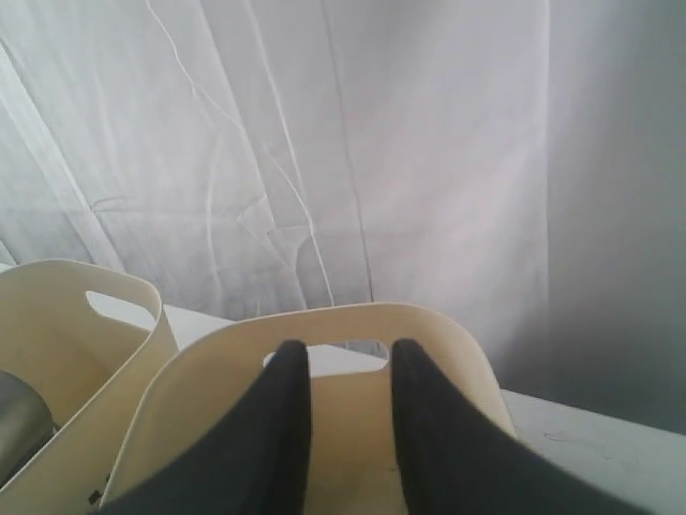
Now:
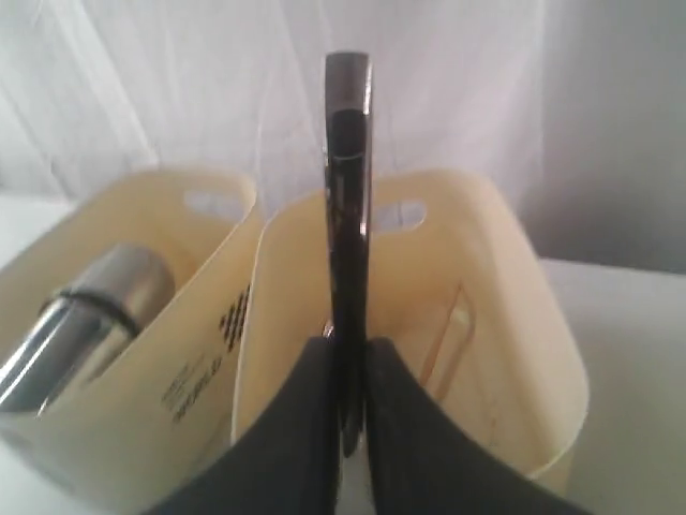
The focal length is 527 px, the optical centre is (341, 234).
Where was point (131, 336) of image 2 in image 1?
out of view
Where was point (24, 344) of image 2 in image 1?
out of view
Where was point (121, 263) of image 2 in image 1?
out of view
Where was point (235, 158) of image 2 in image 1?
[183, 229]
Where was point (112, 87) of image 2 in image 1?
[46, 139]
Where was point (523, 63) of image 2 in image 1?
[527, 157]
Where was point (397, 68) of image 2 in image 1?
[368, 148]
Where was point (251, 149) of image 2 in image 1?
[200, 222]
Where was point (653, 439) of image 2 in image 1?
out of view
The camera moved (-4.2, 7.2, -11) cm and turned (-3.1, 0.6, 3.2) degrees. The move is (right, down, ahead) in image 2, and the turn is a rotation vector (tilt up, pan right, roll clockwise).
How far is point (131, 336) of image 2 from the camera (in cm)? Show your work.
In image 1: out of view, so can't triangulate
Depth by eye ≈ 39.2 cm
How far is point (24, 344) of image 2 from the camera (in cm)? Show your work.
In image 1: out of view, so can't triangulate
Depth by eye ≈ 37.4 cm
